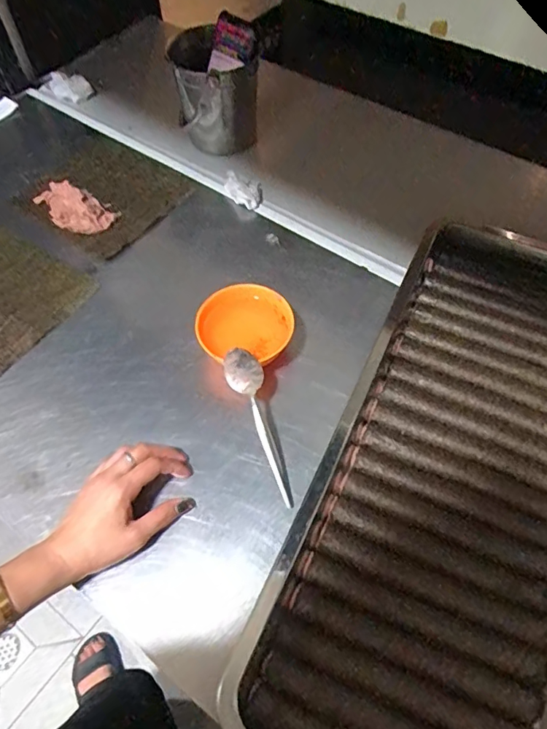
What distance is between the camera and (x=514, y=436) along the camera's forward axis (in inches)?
19.54

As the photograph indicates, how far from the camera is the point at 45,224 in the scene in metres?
0.692

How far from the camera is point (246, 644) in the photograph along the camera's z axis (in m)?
0.380

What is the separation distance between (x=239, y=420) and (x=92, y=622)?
91.6 centimetres

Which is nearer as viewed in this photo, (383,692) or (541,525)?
(383,692)

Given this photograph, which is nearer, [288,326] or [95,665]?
[288,326]

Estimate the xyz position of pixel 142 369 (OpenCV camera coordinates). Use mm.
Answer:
(-154, 6, 589)

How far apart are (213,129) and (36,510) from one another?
582 mm

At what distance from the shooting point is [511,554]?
439mm

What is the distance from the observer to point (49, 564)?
415 millimetres

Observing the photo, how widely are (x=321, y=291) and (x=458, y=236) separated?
7.01 inches

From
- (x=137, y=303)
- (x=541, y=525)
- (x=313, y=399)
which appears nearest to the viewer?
(x=541, y=525)

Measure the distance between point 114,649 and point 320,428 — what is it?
35.17 inches

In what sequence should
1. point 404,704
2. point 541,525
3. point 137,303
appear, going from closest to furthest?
1. point 404,704
2. point 541,525
3. point 137,303

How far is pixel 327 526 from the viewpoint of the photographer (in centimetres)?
45.2

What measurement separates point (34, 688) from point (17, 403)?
90.1cm

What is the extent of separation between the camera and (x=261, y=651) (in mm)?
396

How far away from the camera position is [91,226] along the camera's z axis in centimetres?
66.6

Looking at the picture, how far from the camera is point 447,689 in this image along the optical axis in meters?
0.387

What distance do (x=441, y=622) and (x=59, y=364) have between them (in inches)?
18.80

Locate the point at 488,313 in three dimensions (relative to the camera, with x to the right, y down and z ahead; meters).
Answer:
(0.246, -0.059, 0.574)

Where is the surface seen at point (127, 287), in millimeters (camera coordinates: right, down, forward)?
(-191, -101, 655)
